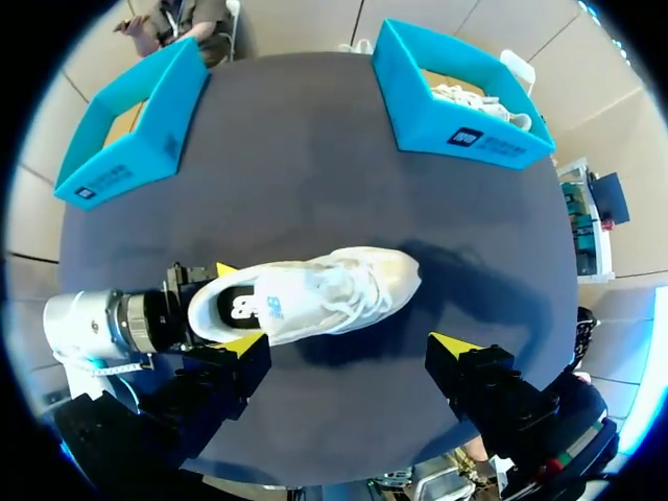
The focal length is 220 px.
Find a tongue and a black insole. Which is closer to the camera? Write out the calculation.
Tongue: pixel (290, 294), depth ≈ 20.5 cm
Black insole: pixel (235, 302), depth ≈ 24.9 cm
Comparison: 20.5 < 24.9
Answer: tongue
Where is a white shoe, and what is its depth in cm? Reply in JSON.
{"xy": [344, 291], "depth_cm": 22.2}
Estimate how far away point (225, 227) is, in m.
0.296
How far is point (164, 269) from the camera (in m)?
0.269
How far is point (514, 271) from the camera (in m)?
0.375
